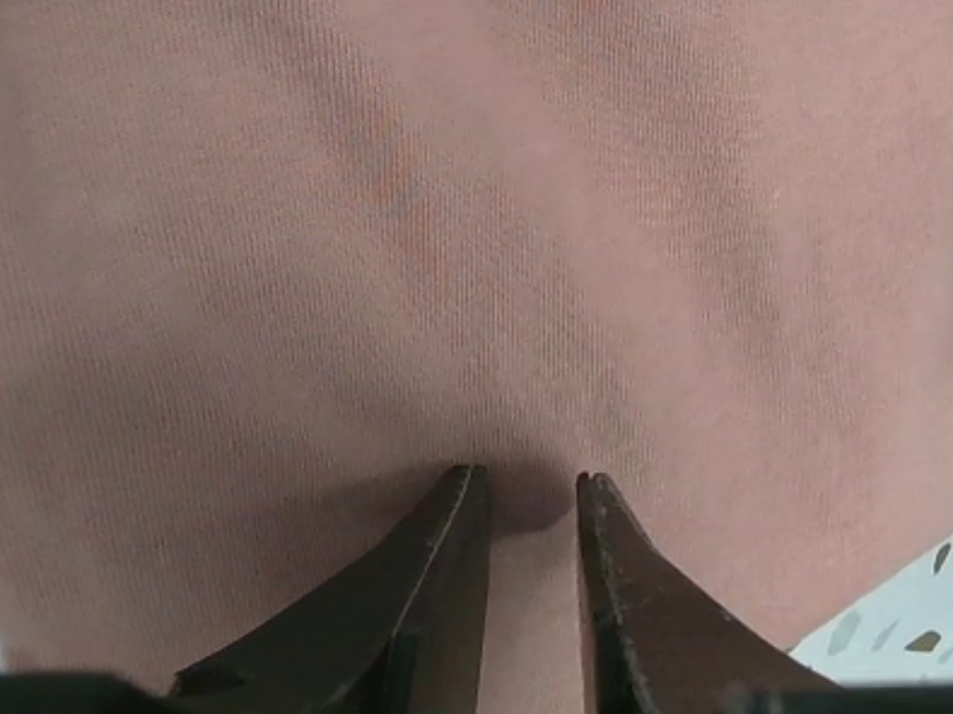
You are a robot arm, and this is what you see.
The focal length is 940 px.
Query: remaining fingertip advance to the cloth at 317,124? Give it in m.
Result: In the gripper's forward direction, the gap from the tips to the cloth at 317,124 measures 0.017m.
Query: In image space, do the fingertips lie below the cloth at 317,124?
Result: Yes.
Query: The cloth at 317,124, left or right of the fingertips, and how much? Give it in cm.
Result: The off-center distance of the cloth at 317,124 from the gripper centerline is 2.5cm to the left.
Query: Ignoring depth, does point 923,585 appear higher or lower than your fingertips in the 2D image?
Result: Point 923,585 is lower in the 2D image.
